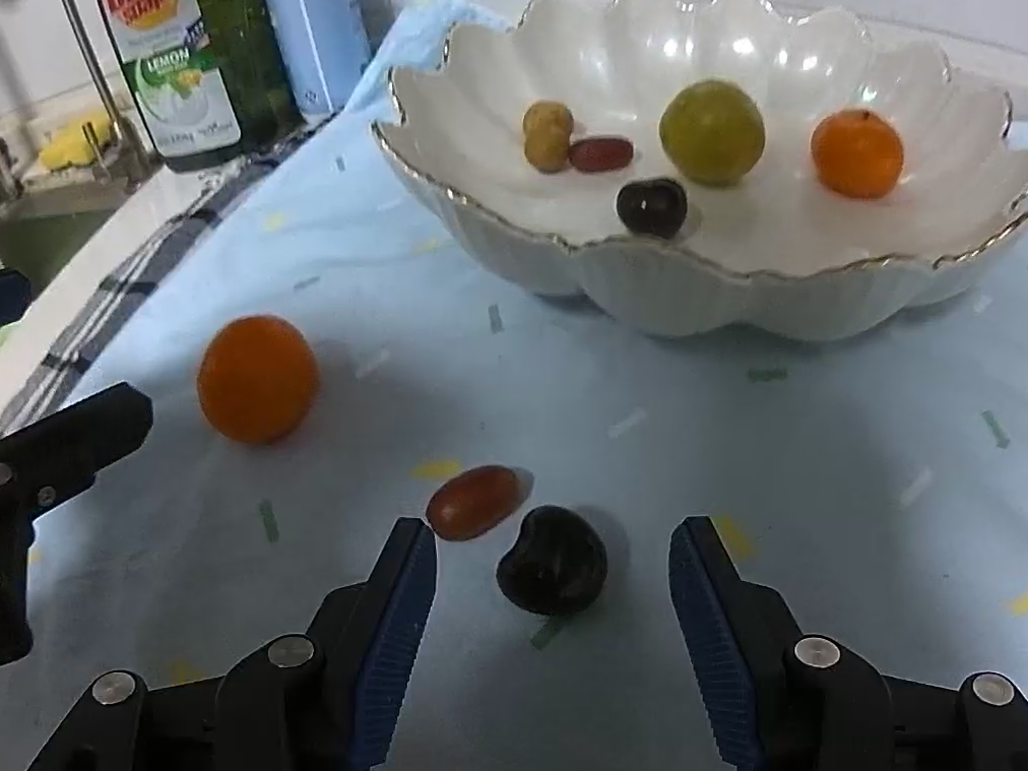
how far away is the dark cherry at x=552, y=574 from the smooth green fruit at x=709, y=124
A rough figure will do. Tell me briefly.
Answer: Around 20cm.
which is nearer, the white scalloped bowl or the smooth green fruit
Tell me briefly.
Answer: Going with the white scalloped bowl.
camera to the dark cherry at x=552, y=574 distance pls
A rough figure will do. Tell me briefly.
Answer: 15cm or so.
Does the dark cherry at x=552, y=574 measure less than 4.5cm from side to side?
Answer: Yes.
